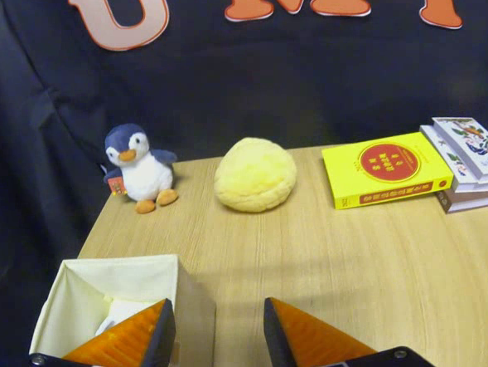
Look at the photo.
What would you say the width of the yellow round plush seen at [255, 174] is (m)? 0.155 m
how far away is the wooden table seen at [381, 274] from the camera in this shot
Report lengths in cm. 37.5 cm
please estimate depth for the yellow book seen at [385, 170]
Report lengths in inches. 18.8 in
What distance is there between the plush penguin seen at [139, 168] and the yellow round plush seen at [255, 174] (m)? 0.266 m
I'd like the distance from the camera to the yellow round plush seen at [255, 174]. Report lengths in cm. 49.5 cm
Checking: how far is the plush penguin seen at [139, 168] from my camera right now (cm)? 59.4 cm
